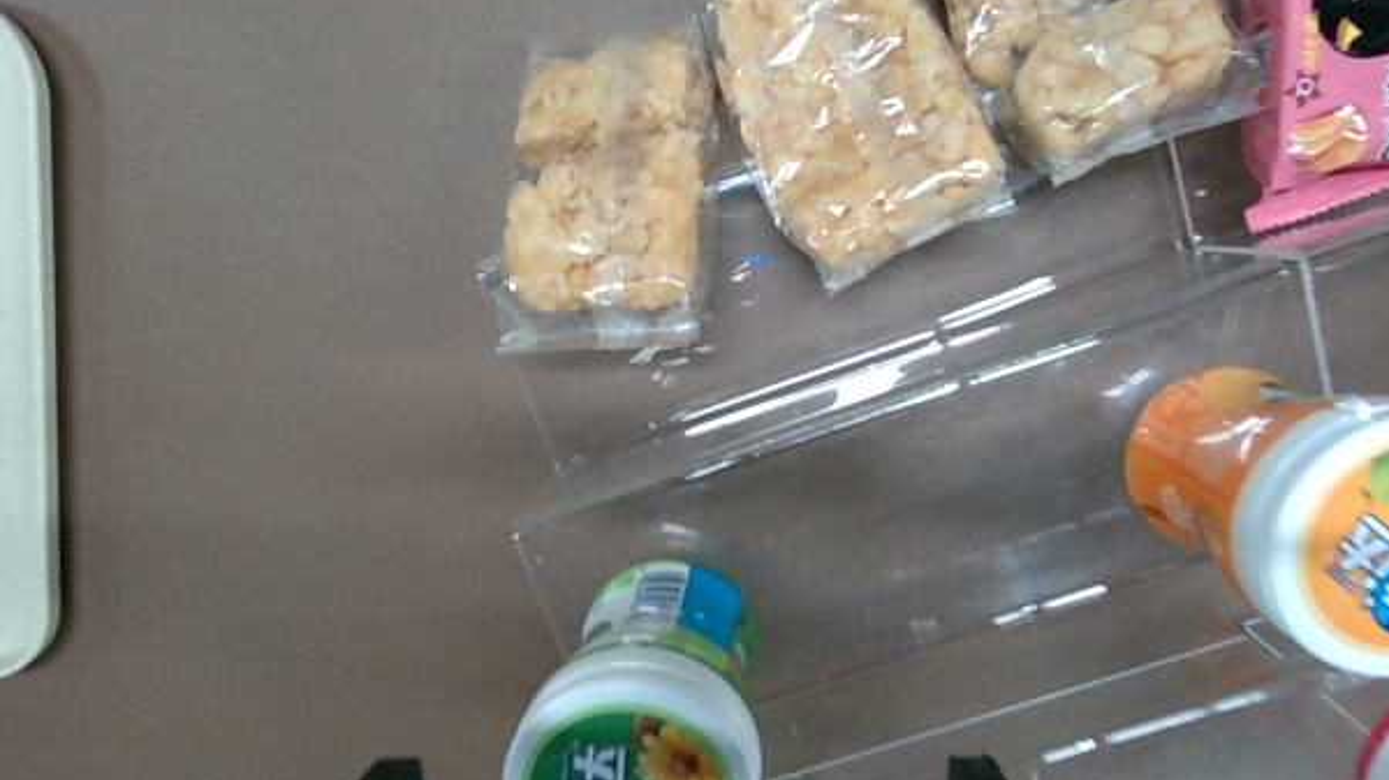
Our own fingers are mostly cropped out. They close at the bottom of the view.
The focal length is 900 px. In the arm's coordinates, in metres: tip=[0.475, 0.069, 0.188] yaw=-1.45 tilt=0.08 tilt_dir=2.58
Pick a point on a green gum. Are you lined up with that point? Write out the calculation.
Green gum: at (633, 762)
Going straight down, the gripper lands at: (713, 681)
Gap right in the image ≈ -0.017 m
Gap up in the image ≈ -0.015 m
Image right, in the arm's axes = (cos(yaw), sin(yaw)) = (cos(-1.45), sin(-1.45)) = (0.121, -0.993)
Image up, in the arm's axes = (-sin(yaw), cos(yaw)) = (0.993, 0.121)
Move = gap right * image right + gap up * image up = -0.017 * (0.121, -0.993) + (-0.015) * (0.993, 0.121) = (-0.017, 0.015) m
Target = tip + move = (0.475, 0.069) + (-0.017, 0.015) = (0.458, 0.084) m
Distance to move = sqrt((-0.017)^2 + 0.015^2) = 0.023 m
Lined up (within 0.02 m)? 0.023 >= 0.02, so no
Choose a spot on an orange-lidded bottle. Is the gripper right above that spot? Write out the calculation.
Orange-lidded bottle: at (1318, 514)
Going straight down, the gripper lands at: (713, 681)
Gap right in the image ≈ 0.118 m
Gap up in the image ≈ 0.037 m
Image right, in the arm's axes = (cos(yaw), sin(yaw)) = (cos(-1.45), sin(-1.45)) = (0.121, -0.993)
Image up, in the arm's axes = (-sin(yaw), cos(yaw)) = (0.993, 0.121)
Move = gap right * image right + gap up * image up = 0.118 * (0.121, -0.993) + 0.037 * (0.993, 0.121) = (0.051, -0.113) m
Target = tip + move = (0.475, 0.069) + (0.051, -0.113) = (0.526, -0.044) m
Distance to move = sqrt(0.051^2 + (-0.113)^2) = 0.124 m
Lined up (within 0.02 m)? 0.124 >= 0.02, so no
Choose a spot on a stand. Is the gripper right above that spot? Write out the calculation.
Stand: at (971, 575)
Going straight down, the gripper lands at: (713, 681)
Gap right in the image ≈ 0.084 m
Gap up in the image ≈ -0.031 m (measured in the arm's xy plane; from this camera angle, the point appears above the landing spot)
Image right, in the arm's axes = (cos(yaw), sin(yaw)) = (cos(-1.45), sin(-1.45)) = (0.121, -0.993)
Image up, in the arm's axes = (-sin(yaw), cos(yaw)) = (0.993, 0.121)
Move = gap right * image right + gap up * image up = 0.084 * (0.121, -0.993) + (-0.031) * (0.993, 0.121) = (-0.021, -0.087) m
Target = tip + move = (0.475, 0.069) + (-0.021, -0.087) = (0.454, -0.018) m
Distance to move = sqrt((-0.021)^2 + (-0.087)^2) = 0.089 m
Lined up (within 0.02 m)? 0.089 >= 0.02, so no
